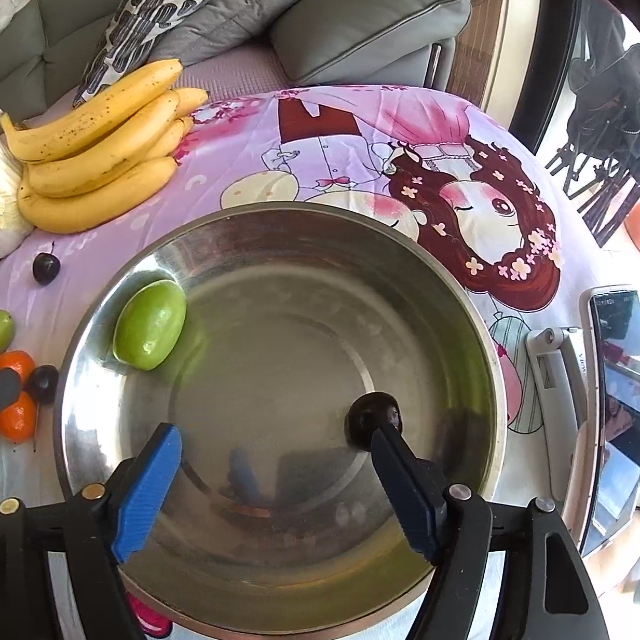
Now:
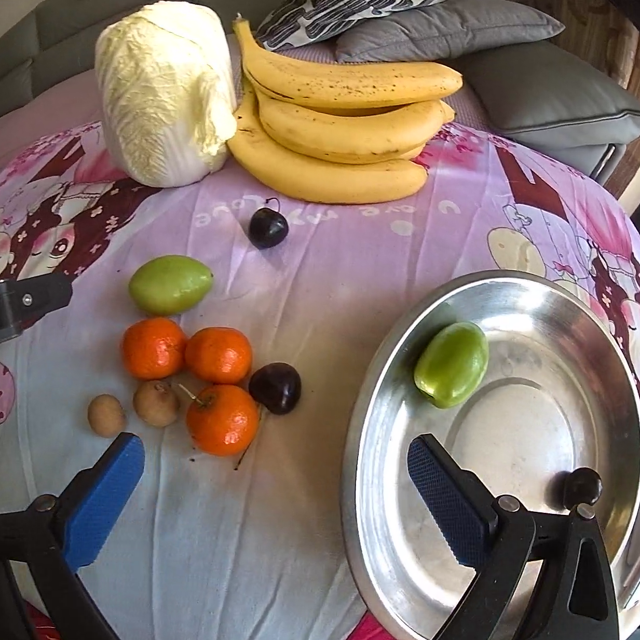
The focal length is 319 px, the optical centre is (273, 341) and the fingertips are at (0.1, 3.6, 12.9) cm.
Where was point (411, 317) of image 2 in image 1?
[100, 299]
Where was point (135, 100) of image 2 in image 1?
out of view
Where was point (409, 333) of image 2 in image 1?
[98, 313]
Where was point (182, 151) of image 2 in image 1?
out of view
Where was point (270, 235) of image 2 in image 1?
[49, 273]
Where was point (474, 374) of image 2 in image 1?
[160, 328]
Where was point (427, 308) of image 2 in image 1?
[114, 286]
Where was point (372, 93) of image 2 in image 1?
[92, 124]
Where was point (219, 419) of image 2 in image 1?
[8, 414]
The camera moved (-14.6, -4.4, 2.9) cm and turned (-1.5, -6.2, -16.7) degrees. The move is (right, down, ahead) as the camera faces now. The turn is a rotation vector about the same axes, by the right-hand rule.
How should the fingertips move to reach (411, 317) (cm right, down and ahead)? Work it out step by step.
In image 1: (100, 299)
Lens distortion: too large to triangulate
Depth by eye ≈ 15.6 cm
Right of the camera ≈ 7.2 cm
Down from the camera ≈ -1.3 cm
Offset = (right, down, depth) - fingertips = (7.2, -1.3, 15.6) - (0.1, 3.6, 12.9) = (7.1, -4.9, 2.7) cm
Between the fingers? no
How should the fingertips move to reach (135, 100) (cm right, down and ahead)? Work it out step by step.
In image 1: out of view, so can't triangulate
Depth by eye ≈ 15.4 cm
Right of the camera ≈ -9.3 cm
Down from the camera ≈ -16.3 cm
Offset = (right, down, depth) - fingertips = (-9.3, -16.3, 15.4) - (0.1, 3.6, 12.9) = (-9.4, -19.9, 2.5) cm
Between the fingers? no
